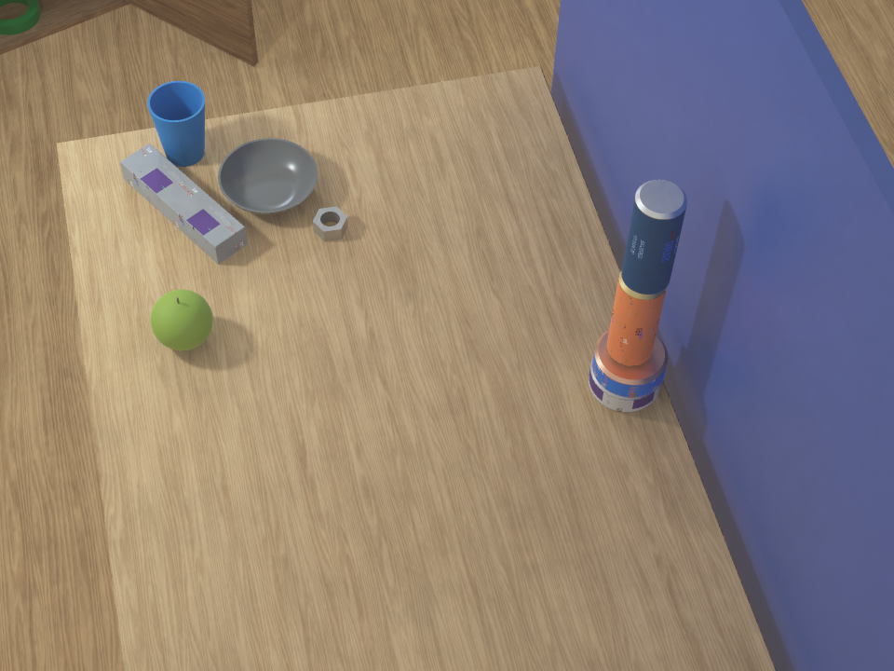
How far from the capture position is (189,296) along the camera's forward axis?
180.2 centimetres

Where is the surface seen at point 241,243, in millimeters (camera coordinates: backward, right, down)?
(-1923, -259, -116)

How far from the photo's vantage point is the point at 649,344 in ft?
5.647

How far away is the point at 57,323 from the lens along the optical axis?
265.3cm

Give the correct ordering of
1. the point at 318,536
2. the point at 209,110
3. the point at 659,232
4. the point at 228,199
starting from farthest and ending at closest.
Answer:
the point at 209,110, the point at 228,199, the point at 318,536, the point at 659,232

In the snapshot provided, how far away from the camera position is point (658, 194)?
154.9 cm

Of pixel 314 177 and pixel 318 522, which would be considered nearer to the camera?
pixel 318 522

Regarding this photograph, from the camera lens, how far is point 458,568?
167.4cm

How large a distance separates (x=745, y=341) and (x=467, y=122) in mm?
626

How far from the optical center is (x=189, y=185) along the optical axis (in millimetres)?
1943

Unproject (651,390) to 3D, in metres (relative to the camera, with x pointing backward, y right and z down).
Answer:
(-1.763, 0.236, 0.064)

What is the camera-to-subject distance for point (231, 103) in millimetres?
2969

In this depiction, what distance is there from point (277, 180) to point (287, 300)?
0.639ft

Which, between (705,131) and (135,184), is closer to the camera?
(705,131)

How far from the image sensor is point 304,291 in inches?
74.51

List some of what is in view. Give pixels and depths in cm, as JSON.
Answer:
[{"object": "nut", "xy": [327, 217], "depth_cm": 195.0}, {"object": "can", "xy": [633, 325], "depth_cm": 168.3}]

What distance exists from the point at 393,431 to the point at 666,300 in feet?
1.199

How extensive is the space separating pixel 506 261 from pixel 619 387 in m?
0.264
